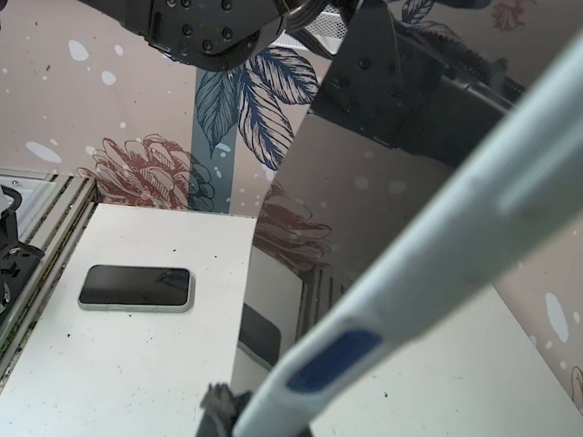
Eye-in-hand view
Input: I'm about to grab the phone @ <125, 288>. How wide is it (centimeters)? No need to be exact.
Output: 6 centimeters
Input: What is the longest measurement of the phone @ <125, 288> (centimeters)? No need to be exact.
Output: 15 centimeters
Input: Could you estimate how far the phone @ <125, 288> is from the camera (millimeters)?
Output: 559 millimeters
